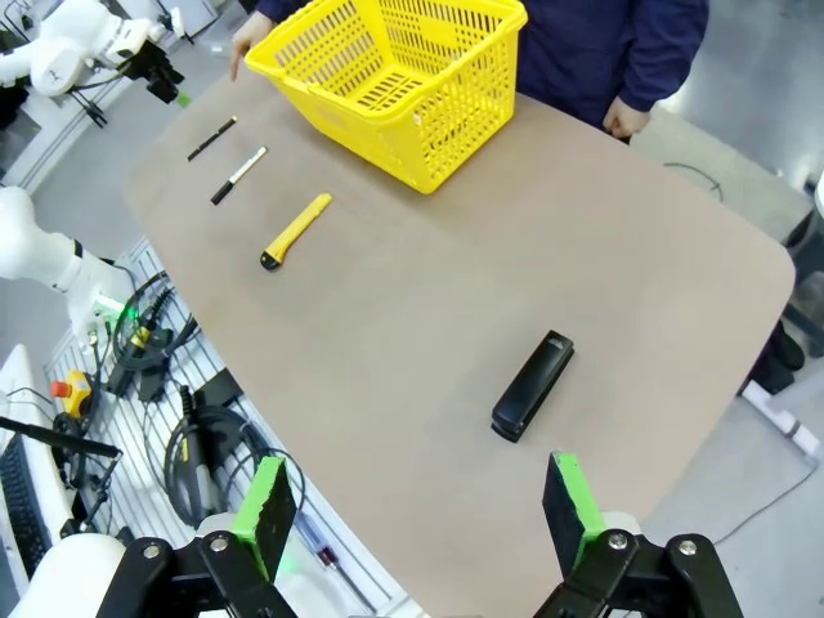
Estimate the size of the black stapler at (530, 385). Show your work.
Actual span ~ 11.5 cm
Edges: (499, 434), (562, 336)
Apparent span = sqrt((562 - 499)**2 + (434 - 336)**2) = 117 px
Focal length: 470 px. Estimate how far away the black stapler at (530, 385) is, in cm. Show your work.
Depth = focal length * actual span / apparent span = 470 * 11.5 / 117 = 46.2 cm
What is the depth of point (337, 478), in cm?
54.8
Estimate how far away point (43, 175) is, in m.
3.161
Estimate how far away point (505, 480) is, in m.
0.465
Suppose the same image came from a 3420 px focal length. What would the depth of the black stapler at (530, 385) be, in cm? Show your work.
Depth = focal length * actual span / apparent span = 3420 * 11.5 / 117 = 336.2 cm
